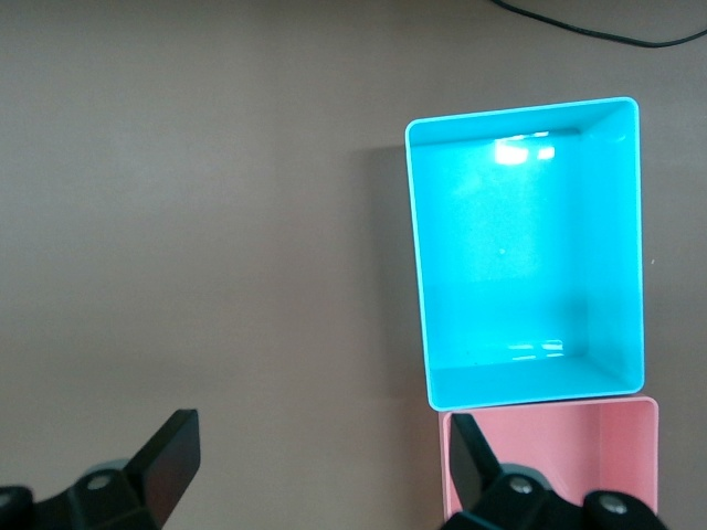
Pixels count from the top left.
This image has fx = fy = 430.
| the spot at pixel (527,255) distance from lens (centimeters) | 55.6 |
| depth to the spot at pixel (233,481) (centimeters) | 59.8 |
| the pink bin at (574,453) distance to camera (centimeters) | 58.1 |
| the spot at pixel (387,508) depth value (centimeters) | 59.7 |
